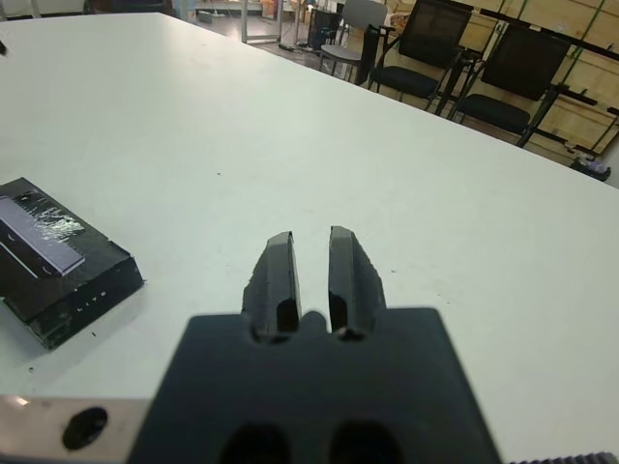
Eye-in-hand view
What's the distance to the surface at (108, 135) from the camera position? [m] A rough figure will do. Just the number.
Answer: 0.28
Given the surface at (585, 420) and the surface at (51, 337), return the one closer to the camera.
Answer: surface at (51, 337)
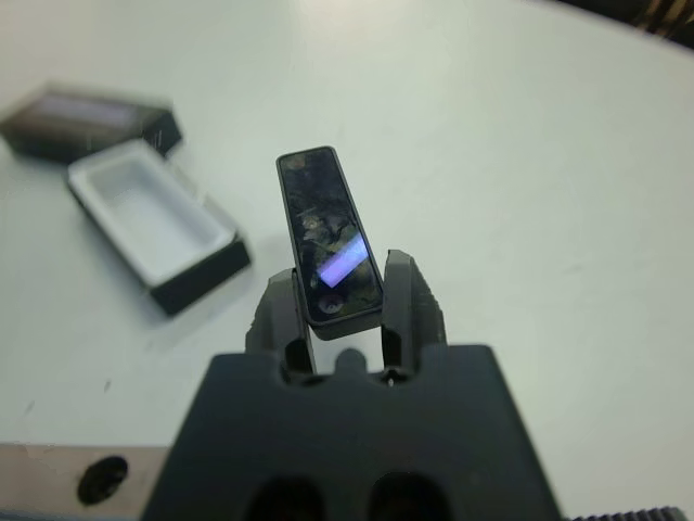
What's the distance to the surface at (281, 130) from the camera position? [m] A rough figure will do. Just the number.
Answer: 0.24
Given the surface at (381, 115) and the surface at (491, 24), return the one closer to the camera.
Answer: surface at (381, 115)
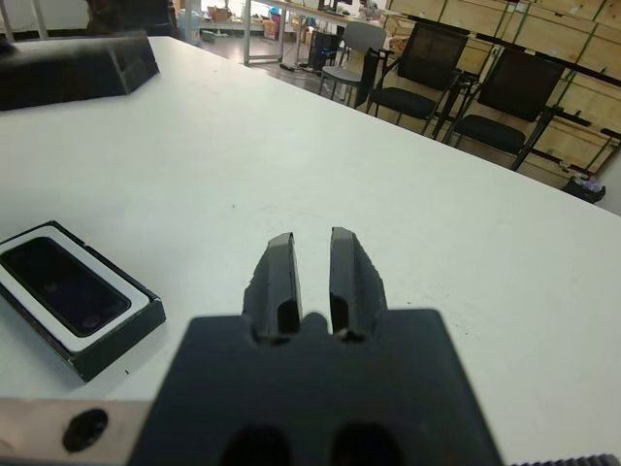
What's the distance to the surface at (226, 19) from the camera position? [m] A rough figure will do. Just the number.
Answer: 3.25
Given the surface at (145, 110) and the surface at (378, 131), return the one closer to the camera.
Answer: surface at (145, 110)
